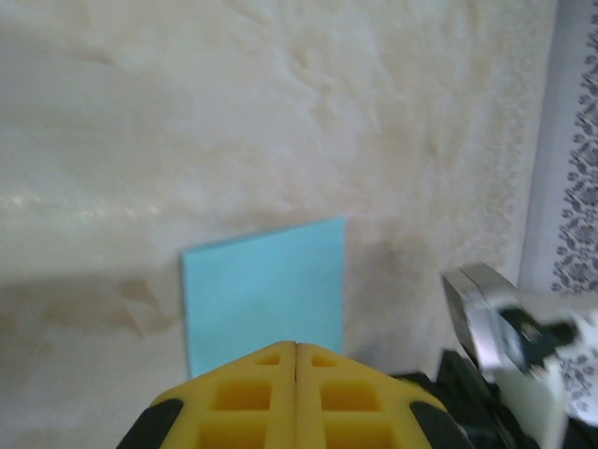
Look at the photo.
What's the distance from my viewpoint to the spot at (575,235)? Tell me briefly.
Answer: It's 57 centimetres away.
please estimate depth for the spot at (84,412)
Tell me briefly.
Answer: The spot at (84,412) sits about 11 centimetres away.
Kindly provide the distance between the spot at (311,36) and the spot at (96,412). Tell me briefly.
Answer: Somewhere around 17 centimetres.
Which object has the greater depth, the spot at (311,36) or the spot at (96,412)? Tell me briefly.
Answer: That would be the spot at (311,36).
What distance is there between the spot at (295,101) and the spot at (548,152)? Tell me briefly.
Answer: ~60 centimetres
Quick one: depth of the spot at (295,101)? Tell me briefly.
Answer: About 16 centimetres.
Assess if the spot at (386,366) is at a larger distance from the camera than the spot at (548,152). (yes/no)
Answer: no
